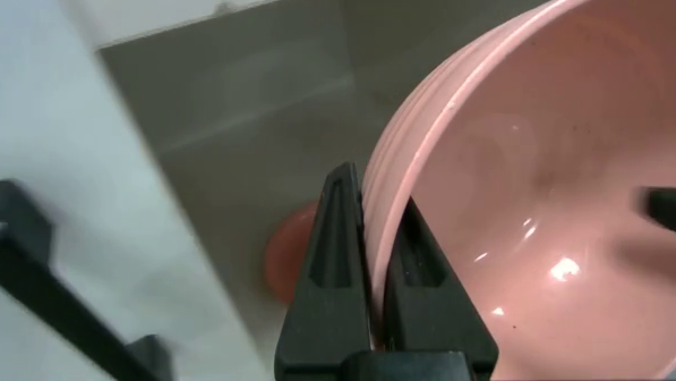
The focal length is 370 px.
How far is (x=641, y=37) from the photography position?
0.12 meters

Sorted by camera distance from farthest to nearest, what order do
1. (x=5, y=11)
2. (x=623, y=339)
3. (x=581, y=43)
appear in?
(x=623, y=339) > (x=581, y=43) > (x=5, y=11)

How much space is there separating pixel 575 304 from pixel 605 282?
1.6 centimetres

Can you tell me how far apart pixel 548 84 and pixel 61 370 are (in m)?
0.22

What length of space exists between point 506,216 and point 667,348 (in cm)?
7.7

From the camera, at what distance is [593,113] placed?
14.8 centimetres

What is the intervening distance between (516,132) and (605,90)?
0.03 meters

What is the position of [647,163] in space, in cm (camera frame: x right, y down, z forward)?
(12.5, -1.1, 15.0)

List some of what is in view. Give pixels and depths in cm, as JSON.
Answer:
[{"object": "round glossy pink bowl", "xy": [542, 161], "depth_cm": 16.2}]

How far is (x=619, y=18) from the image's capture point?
4.50 inches

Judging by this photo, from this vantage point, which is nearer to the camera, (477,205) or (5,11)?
(5,11)

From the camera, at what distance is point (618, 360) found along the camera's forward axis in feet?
0.49

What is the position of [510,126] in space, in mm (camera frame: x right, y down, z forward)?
(70, -26, 151)

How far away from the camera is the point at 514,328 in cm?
16.4

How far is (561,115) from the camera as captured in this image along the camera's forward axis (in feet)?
0.49

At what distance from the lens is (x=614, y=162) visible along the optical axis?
156 millimetres

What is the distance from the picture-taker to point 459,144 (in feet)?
0.48

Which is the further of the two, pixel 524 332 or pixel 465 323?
pixel 524 332
